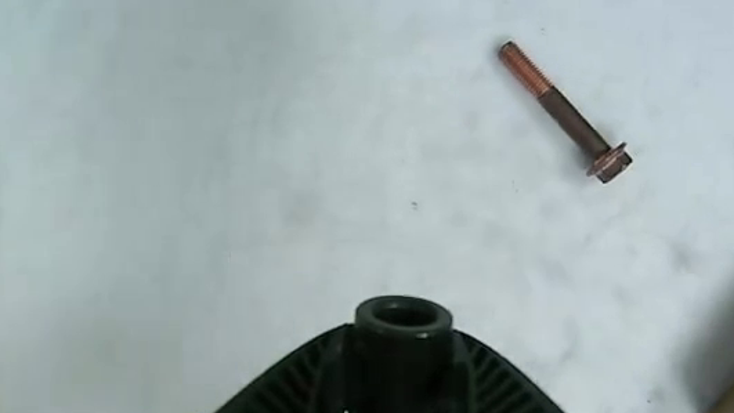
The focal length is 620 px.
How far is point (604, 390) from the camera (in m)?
0.266
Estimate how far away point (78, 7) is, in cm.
26.2
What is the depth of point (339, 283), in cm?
26.5
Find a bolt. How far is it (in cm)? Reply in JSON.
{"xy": [611, 160], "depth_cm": 24.6}
